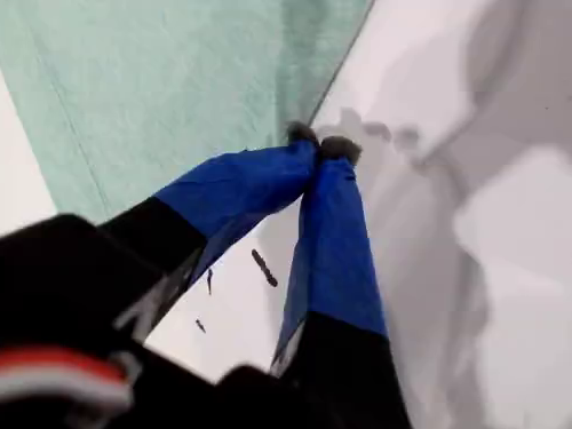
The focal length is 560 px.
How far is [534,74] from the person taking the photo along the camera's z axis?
0.154 metres

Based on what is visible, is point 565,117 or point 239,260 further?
point 239,260

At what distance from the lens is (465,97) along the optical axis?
165 mm

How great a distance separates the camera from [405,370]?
18.4 cm

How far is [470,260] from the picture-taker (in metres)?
0.168

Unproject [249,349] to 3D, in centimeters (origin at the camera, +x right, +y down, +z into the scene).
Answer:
(-1.4, 5.3, 22.3)

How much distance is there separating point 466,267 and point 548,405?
45 mm

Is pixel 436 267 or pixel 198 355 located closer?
pixel 436 267

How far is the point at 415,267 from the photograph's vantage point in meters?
0.178

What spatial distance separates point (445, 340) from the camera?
17.5cm

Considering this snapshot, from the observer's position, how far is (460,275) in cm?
17.1

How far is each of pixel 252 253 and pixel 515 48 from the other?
118 mm

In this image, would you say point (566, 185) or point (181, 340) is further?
point (181, 340)

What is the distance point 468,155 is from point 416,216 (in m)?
0.025

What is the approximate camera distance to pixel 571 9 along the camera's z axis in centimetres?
14.7

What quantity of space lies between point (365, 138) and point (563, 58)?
0.063 metres

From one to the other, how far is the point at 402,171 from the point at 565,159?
0.048 m

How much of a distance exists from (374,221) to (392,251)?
0.45 inches

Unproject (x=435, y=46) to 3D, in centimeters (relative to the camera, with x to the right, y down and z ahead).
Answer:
(4.6, -5.1, 16.9)

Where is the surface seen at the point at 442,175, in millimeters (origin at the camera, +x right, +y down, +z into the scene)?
(48, -12, 171)

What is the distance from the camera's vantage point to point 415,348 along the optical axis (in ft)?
0.593
